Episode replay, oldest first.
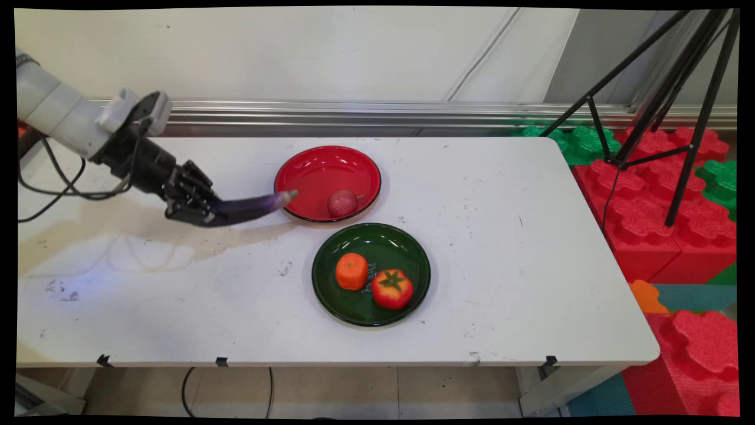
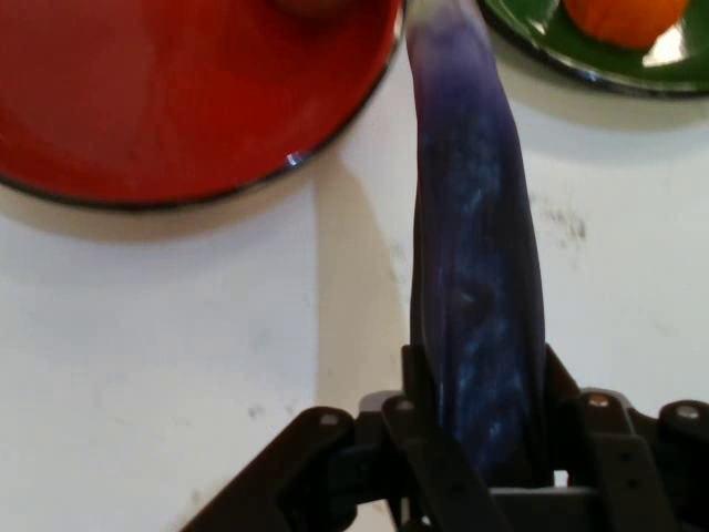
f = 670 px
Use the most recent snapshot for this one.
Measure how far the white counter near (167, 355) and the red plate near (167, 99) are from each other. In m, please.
0.127 meters
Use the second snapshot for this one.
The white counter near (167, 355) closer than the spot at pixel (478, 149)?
no
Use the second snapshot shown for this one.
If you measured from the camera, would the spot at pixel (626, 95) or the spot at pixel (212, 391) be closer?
the spot at pixel (212, 391)
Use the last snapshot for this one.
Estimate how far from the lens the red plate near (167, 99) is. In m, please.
0.334 meters
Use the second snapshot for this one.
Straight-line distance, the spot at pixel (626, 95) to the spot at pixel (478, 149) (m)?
0.227 meters
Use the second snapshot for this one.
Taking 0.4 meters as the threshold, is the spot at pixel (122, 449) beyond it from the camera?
no
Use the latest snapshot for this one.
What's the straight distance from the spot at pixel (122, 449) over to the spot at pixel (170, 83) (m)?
0.176 meters
